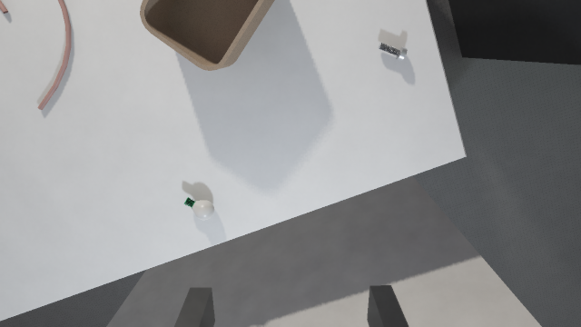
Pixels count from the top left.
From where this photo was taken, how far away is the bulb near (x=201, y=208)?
roughly 442 mm

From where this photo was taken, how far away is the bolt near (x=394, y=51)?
roughly 383 mm

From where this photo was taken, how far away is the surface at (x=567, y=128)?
roughly 1088 mm

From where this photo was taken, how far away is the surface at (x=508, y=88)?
roughly 1053 mm

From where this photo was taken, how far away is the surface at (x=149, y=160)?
roughly 448 mm

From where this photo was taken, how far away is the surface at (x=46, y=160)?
roughly 453 mm

